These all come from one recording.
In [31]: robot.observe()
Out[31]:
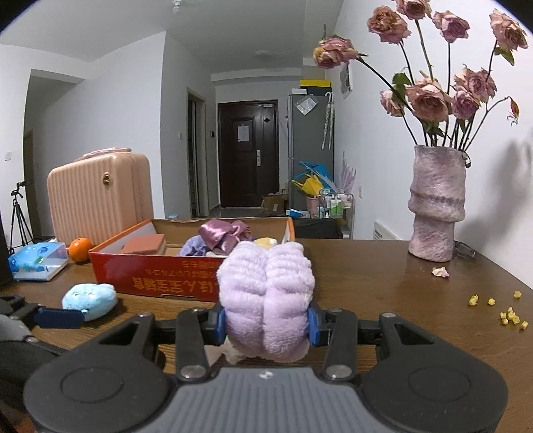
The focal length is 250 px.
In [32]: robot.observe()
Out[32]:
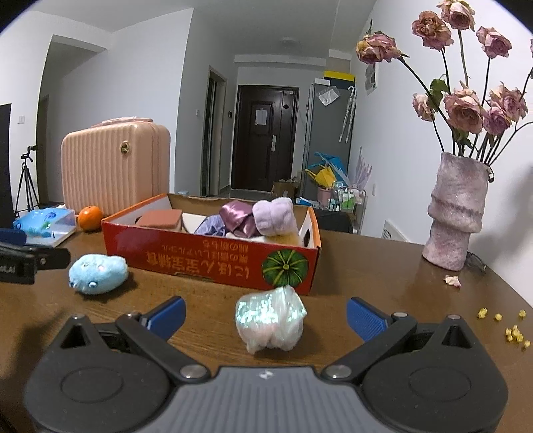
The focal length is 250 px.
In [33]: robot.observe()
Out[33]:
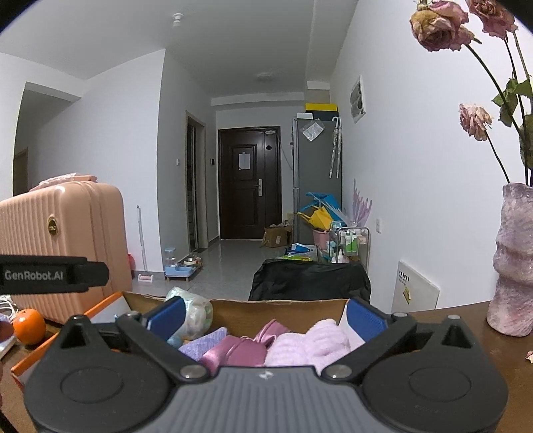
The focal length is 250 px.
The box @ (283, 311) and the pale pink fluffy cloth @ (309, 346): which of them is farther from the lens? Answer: the box
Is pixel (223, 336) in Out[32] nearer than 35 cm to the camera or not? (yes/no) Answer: yes
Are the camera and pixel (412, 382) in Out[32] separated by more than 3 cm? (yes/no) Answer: yes
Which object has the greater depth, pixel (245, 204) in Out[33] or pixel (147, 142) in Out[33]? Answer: pixel (245, 204) in Out[33]
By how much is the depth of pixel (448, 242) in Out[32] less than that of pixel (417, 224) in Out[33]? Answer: 59.2 cm
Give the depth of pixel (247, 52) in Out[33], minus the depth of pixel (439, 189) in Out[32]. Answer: 196.4 cm
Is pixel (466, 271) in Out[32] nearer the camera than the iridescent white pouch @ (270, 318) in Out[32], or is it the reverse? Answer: the iridescent white pouch @ (270, 318) in Out[32]
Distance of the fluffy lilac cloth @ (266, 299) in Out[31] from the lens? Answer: approximately 11.4 cm
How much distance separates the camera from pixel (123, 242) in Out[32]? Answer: approximately 32.3 cm
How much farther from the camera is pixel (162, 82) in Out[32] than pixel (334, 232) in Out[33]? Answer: 31.7 cm
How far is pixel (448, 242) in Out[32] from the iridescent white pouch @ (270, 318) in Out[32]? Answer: approximately 43.1 cm
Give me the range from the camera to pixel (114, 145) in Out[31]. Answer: approximately 246.0 cm
